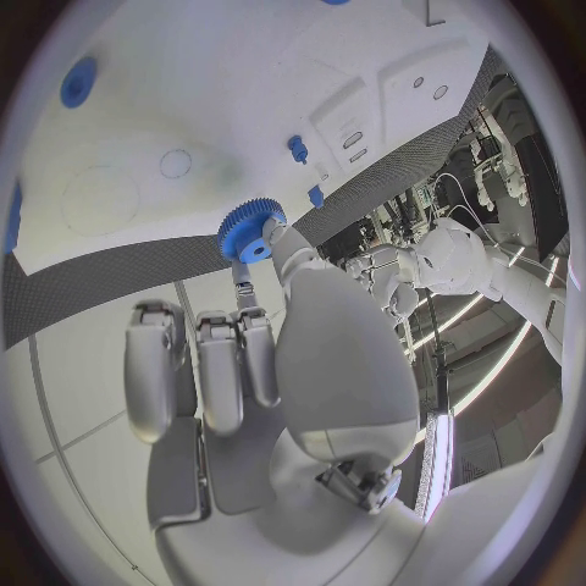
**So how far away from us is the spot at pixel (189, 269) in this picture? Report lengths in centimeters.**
It's 27.4 cm away.

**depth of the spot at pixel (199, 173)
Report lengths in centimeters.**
Approximately 10.9 cm.

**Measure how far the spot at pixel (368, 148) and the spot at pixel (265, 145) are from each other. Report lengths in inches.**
~5.5 in

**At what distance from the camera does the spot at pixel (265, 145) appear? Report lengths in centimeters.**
Estimated at 11.8 cm.

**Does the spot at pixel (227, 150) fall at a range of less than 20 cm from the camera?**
Yes

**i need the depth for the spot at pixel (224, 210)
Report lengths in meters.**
Close to 0.174 m.

